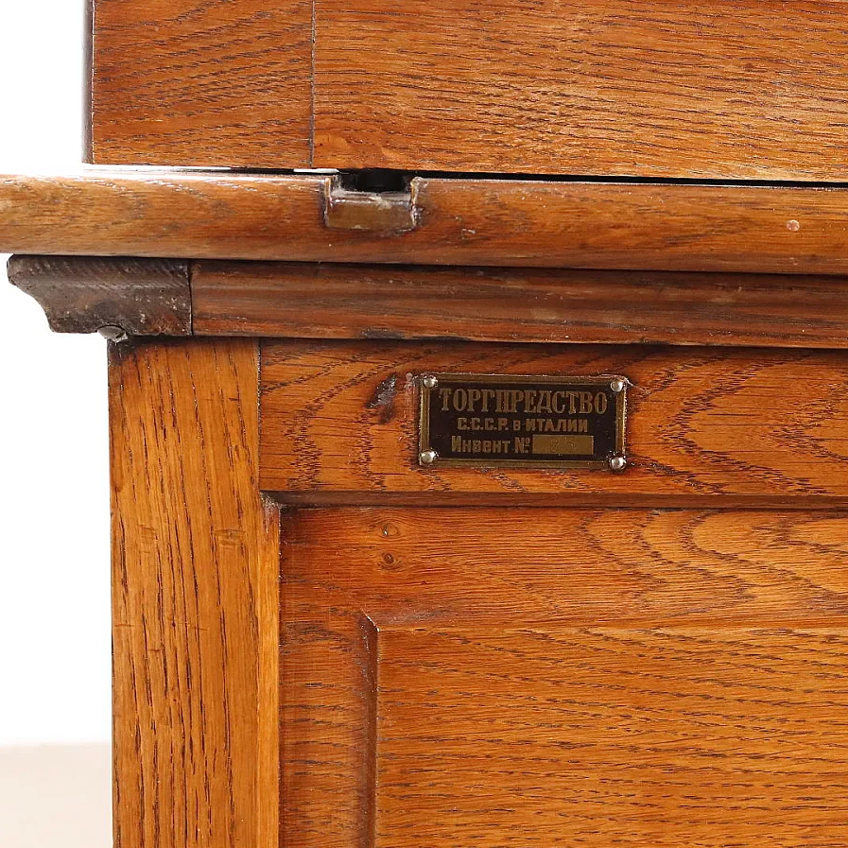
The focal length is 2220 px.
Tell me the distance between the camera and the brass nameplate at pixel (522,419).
Looks like 59.3 centimeters.
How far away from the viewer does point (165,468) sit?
59.4 centimeters.
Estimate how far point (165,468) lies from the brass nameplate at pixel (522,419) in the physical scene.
9.6 centimeters or so.
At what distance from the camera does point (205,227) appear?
About 56.0 centimeters.
